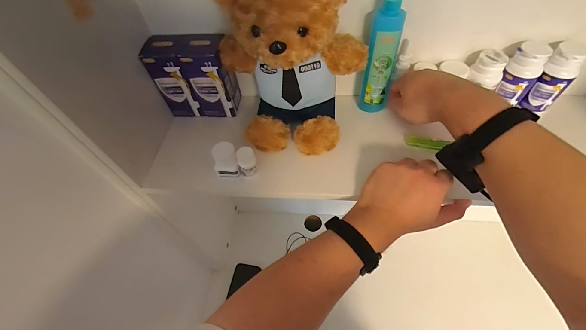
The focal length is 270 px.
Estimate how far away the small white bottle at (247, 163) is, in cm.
41.0
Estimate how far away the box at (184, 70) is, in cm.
46.5
